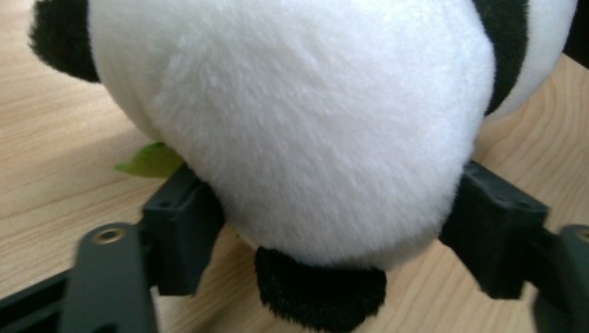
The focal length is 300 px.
Which is the more faraway one, the green scrap at (x=153, y=158) or the small black tuft at (x=320, y=292)? That would be the green scrap.
Depth-wise, how much farther is the surface at (x=417, y=290) than the surface at (x=64, y=208) (centimetres)? That's about 2.3 centimetres.
How far into the scene is the surface at (x=446, y=42), counting from the camera (centimetres)? I'd say 6.5 centimetres.
Does the surface at (x=417, y=160) appear deeper in the image than the surface at (x=17, y=186)? Answer yes or no. no
